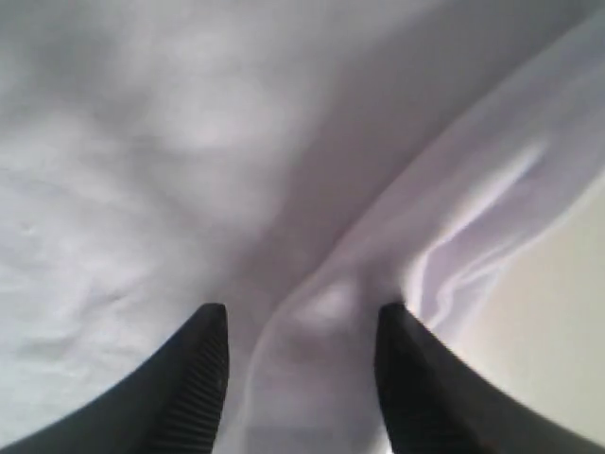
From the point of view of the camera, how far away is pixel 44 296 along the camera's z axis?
0.140 meters

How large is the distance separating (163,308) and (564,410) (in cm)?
16.3

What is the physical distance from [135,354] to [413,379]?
9.9cm

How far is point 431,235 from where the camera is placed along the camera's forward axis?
0.133 meters

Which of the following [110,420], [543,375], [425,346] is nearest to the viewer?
[110,420]

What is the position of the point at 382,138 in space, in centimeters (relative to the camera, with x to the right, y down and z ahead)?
(2.3, -1.9, 13.2)

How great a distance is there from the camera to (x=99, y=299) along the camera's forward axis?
0.143 metres

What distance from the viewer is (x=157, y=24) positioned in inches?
4.45

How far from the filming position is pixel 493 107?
0.129 metres

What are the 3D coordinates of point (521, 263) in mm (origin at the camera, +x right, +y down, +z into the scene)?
(72, 18, 153)

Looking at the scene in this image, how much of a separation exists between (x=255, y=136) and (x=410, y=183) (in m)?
0.047

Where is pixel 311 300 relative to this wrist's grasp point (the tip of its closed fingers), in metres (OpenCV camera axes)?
(0.002, -0.005, 0.023)

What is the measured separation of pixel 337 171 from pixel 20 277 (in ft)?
0.319

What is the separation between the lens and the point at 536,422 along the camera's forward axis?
69 millimetres

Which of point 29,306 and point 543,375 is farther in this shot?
point 543,375

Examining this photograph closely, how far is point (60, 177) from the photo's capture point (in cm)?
12.6

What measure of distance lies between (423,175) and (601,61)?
0.053m

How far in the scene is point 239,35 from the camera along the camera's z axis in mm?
116

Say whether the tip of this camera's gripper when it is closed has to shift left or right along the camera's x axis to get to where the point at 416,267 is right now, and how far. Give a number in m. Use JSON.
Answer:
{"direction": "right", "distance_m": 0.032}

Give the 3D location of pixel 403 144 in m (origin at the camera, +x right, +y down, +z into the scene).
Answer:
(0.029, -0.018, 0.133)

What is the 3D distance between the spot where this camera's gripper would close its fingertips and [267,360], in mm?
37

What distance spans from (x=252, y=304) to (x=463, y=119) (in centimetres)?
8.4

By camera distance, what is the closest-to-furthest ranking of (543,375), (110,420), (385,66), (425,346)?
(110,420), (425,346), (385,66), (543,375)

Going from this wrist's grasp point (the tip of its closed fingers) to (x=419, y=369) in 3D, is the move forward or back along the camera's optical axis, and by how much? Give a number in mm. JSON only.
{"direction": "back", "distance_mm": 34}

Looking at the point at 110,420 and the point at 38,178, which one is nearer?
the point at 110,420

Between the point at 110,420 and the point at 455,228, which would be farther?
the point at 455,228

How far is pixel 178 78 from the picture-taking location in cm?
11.9
